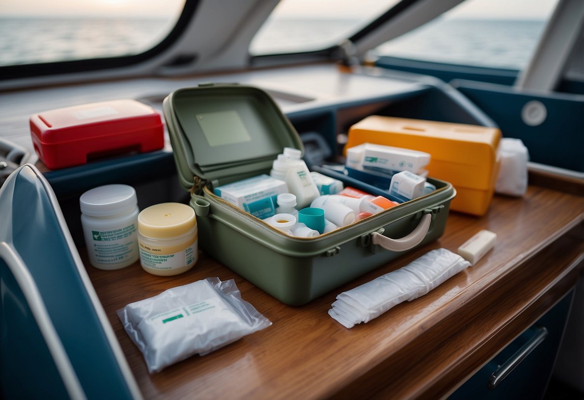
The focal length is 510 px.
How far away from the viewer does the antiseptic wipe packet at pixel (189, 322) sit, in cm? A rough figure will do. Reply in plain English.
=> From the lens, the antiseptic wipe packet at pixel (189, 322) is about 48 centimeters away.
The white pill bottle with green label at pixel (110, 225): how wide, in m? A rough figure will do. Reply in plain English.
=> A grasp on the white pill bottle with green label at pixel (110, 225) requires a jaw opening of about 0.06 meters.
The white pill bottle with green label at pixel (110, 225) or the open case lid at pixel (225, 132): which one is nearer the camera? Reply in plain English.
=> The nearer to the camera, of the white pill bottle with green label at pixel (110, 225) and the open case lid at pixel (225, 132), is the white pill bottle with green label.
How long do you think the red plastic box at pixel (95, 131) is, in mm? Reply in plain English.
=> The overall length of the red plastic box at pixel (95, 131) works out to 156 millimeters.
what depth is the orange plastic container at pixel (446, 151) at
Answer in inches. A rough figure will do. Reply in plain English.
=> The orange plastic container at pixel (446, 151) lies at roughly 29 inches from the camera.
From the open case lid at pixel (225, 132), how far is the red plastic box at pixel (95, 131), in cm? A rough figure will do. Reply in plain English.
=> From the open case lid at pixel (225, 132) to the red plastic box at pixel (95, 131) it is 16 centimeters.
